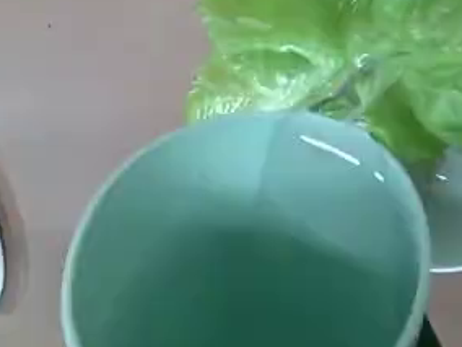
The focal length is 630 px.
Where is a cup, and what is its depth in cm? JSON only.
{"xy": [246, 272], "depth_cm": 16.3}
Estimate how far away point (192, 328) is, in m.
0.16
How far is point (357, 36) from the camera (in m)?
0.21
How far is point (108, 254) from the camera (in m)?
0.14
